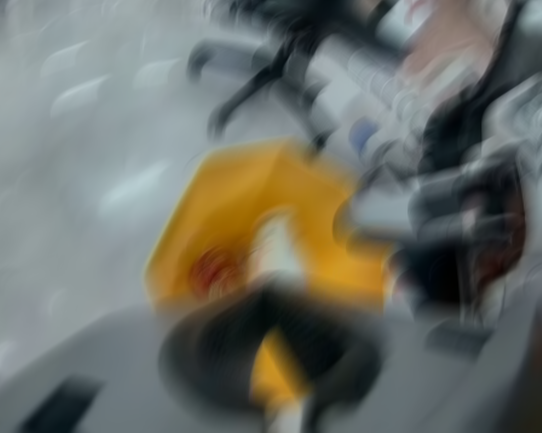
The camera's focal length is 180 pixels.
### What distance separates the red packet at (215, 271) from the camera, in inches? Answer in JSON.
{"estimate_in": 13.8}

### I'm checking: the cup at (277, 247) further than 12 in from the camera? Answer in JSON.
{"estimate": false}

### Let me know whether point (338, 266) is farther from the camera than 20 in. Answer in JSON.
{"estimate": false}

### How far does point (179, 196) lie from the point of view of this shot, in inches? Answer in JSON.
{"estimate_in": 15.6}

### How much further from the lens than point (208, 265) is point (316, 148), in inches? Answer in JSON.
{"estimate_in": 12.4}

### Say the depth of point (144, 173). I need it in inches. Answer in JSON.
{"estimate_in": 14.6}

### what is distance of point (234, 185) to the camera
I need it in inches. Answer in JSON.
{"estimate_in": 7.9}

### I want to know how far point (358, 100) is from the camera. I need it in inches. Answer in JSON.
{"estimate_in": 53.6}

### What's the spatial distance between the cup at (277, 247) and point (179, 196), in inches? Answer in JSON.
{"estimate_in": 11.8}

